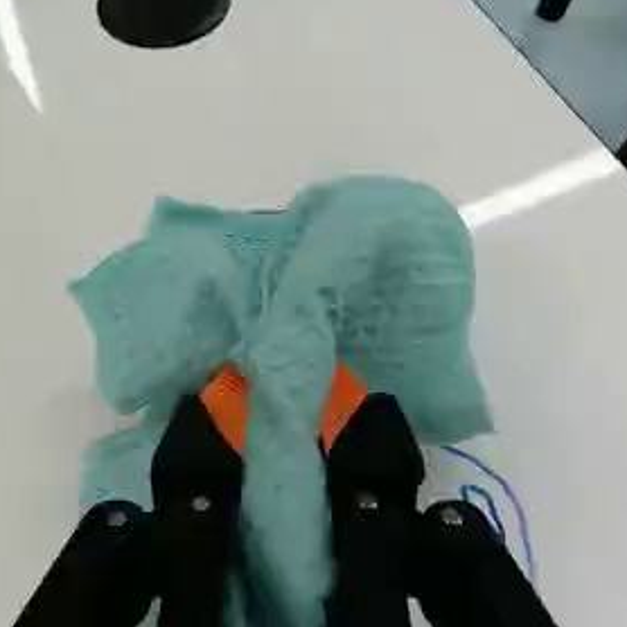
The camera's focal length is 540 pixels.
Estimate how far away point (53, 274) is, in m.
0.279
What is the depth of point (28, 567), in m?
0.221
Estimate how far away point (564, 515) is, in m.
0.226
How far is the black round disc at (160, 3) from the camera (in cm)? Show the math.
Physical span ≈ 8.9 cm
Edge pixels: (98, 3), (228, 3)
Apparent span = 228 − 98 = 130 px
Distance = focal length × physical span / apparent span = 540 × 8.9 / 130 = 37.0 cm
